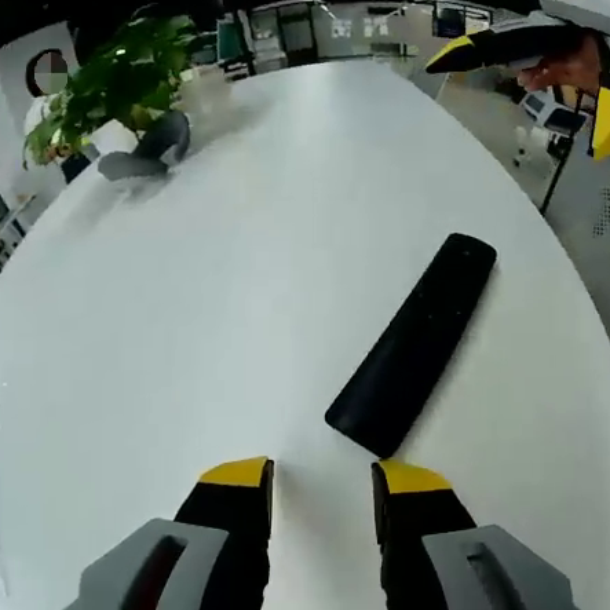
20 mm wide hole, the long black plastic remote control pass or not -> No
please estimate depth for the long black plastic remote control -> Roughly 129 mm
